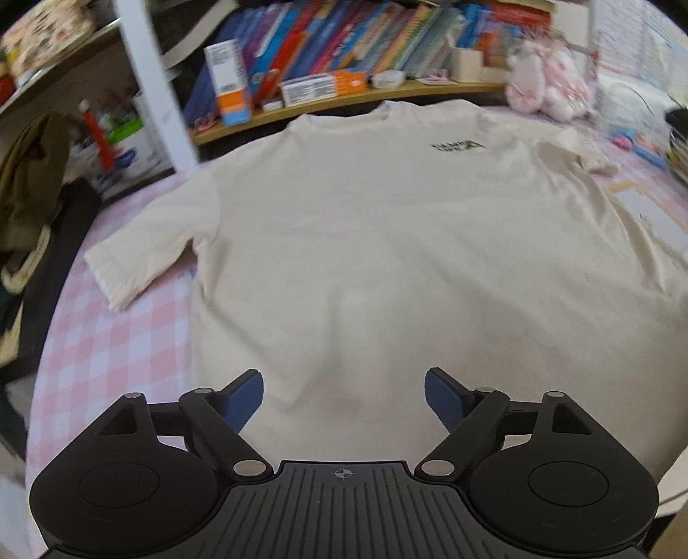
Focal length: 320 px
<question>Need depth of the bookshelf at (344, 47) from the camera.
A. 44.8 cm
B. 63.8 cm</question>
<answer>A</answer>
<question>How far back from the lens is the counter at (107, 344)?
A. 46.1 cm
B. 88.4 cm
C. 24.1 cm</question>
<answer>C</answer>
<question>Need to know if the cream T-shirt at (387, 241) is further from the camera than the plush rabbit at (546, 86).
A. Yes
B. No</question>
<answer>B</answer>
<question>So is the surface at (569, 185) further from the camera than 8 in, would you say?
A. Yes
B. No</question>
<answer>A</answer>
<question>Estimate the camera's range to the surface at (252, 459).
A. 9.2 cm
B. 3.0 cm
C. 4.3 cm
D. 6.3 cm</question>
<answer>D</answer>
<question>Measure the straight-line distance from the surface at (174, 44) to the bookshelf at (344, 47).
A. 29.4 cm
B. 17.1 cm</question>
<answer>A</answer>
